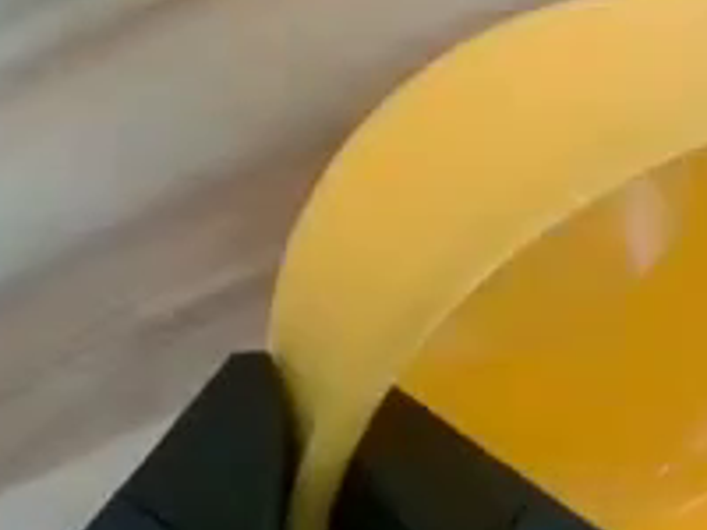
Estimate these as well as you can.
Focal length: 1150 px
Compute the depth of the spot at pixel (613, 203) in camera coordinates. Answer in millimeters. It's about 143 millimeters away.
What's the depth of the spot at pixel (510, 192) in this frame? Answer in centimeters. Depth: 9.2 centimeters.
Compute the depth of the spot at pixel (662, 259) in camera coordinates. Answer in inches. Roughly 5.8 inches.
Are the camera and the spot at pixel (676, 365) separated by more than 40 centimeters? no
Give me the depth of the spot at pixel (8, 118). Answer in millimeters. The camera is 136 millimeters from the spot at pixel (8, 118).
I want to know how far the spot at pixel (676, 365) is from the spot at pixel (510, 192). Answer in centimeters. Best guess: 6.6 centimeters.
